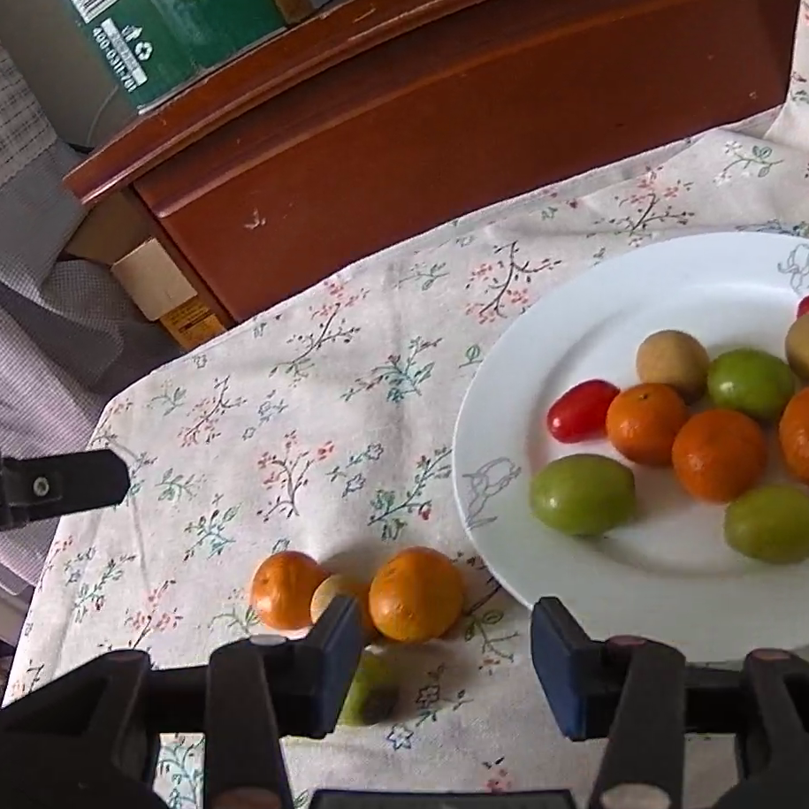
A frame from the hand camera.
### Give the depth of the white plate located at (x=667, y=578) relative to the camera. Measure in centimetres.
The camera is 20.0 centimetres from the white plate located at (x=667, y=578).

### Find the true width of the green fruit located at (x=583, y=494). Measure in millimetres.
Something like 35 millimetres.

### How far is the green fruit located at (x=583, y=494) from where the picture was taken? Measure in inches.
8.4 inches, roughly.

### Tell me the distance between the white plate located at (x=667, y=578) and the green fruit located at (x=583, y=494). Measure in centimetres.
I'd say 3.9 centimetres.

